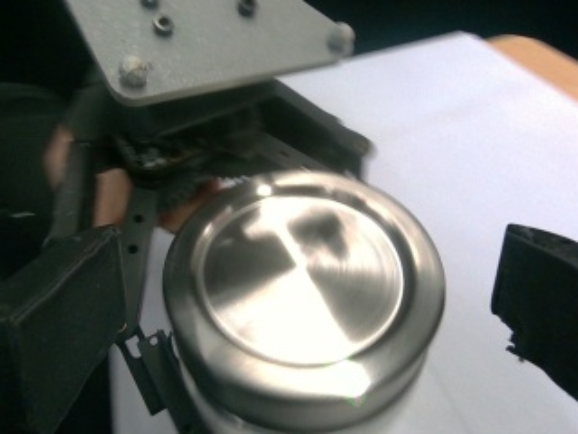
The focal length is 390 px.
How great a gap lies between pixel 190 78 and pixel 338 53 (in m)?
0.03

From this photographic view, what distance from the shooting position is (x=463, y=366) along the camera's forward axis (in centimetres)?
25.7

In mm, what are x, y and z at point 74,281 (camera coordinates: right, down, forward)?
(-43, 13, 77)

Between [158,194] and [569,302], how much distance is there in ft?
0.37

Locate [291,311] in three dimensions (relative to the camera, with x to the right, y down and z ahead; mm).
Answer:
(0, 19, 81)

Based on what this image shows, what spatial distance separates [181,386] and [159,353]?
0.47 inches

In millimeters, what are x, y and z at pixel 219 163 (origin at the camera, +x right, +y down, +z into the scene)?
(-26, -20, 144)

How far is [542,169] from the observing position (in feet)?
1.22

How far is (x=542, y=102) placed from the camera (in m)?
0.44

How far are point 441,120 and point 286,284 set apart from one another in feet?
1.30

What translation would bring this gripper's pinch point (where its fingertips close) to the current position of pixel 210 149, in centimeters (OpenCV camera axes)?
(-3.0, -2.9, 1.9)

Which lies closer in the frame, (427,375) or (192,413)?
(192,413)

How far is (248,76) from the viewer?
0.267ft

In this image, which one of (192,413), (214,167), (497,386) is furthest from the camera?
(497,386)

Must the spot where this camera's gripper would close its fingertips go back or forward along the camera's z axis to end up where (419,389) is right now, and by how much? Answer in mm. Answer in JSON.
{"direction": "forward", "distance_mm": 136}

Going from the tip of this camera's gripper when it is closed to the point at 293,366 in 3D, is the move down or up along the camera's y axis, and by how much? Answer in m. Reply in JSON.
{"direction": "down", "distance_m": 0.022}

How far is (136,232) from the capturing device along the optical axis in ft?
0.38

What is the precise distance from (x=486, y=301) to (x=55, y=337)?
0.941ft

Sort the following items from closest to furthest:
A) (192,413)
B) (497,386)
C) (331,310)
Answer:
1. (331,310)
2. (192,413)
3. (497,386)

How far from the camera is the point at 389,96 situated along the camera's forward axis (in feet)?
1.50

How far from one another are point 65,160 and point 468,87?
0.46 m

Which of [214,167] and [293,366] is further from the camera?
[214,167]

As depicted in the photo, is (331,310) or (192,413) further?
(192,413)

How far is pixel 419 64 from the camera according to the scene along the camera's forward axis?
0.50m

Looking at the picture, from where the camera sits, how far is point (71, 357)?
0.08m

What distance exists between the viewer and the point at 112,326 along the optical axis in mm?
94

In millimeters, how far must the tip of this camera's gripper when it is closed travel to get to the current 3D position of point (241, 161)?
45
